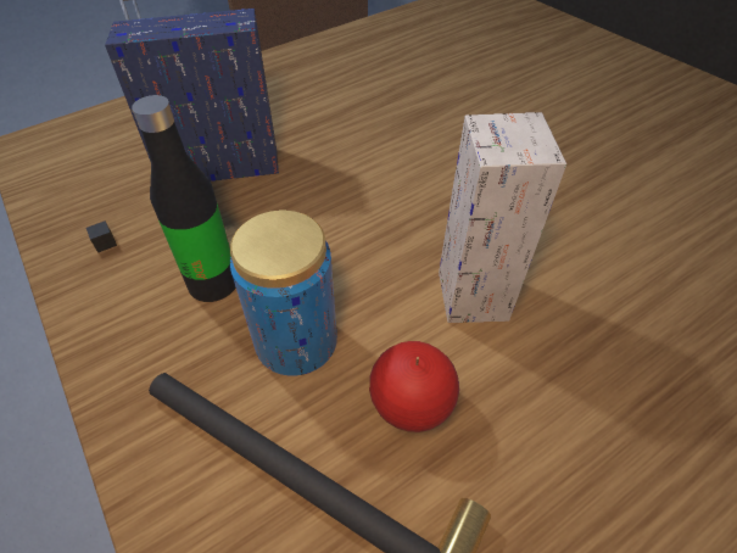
If you stretched a string from the bottle @ (185, 205) straight to the box @ (202, 85), how long would it be in cm? Roughly is fine. Format: JSON Answer: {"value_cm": 22}
Give the depth of the bottle @ (185, 205) relative to the camera. Measure in cm. Roughly is fine. Format: JSON Answer: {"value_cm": 47}
Tell me if the cube @ (101, 236) is beyond 30 centimeters from the camera. Format: JSON Answer: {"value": true}
